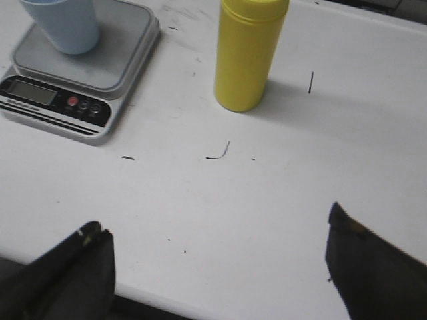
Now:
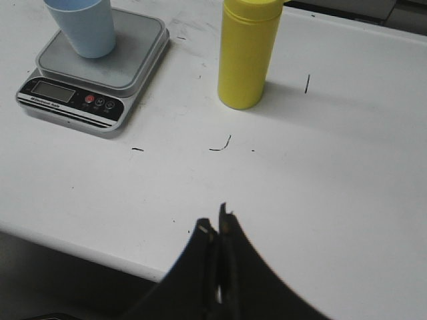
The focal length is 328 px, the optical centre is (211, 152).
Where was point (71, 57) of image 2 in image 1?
[50, 53]
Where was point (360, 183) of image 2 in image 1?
[366, 194]
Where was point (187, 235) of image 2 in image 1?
[183, 255]
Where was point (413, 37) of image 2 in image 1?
[423, 28]
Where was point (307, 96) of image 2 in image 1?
[311, 96]
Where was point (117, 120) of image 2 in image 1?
[104, 126]
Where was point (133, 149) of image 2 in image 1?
[122, 157]
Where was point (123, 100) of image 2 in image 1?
[110, 102]
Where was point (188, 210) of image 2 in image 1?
[184, 227]
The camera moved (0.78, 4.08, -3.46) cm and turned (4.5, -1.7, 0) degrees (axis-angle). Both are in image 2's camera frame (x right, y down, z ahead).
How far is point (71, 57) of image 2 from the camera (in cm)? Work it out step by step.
Match in image 1: (50, 53)
Lens distortion: small
Without the rotation = (50, 53) rotated by (-4.5, 1.7, 0) degrees = (65, 82)
Disparity in y = 82 − 57 = 25 px
Pixels from centre = 82 − 152 = -70 px
Depth = (focal length × move down − pixels from centre × move ahead) ÷ disparity = (328 × 4.08 − (-70) × (-3.46)) ÷ 25 = (1338.24 − 242.2) ÷ 25 = 1096.04 ÷ 25 = 43.8 cm
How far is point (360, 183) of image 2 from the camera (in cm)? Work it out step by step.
Match in image 1: (366, 194)
Lens distortion: small
Without the rotation = (366, 194) rotated by (-4.5, 1.7, 0) degrees = (380, 221)
Disparity in y = 221 − 183 = 38 px
Pixels from centre = 221 − 152 = 69 px
Depth = (focal length × move down − pixels from centre × move ahead) ÷ disparity = (328 × 4.08 − 69 × (-3.46)) ÷ 38 = (1338.24 − (-238.74)) ÷ 38 = 1576.98 ÷ 38 = 41.5 cm
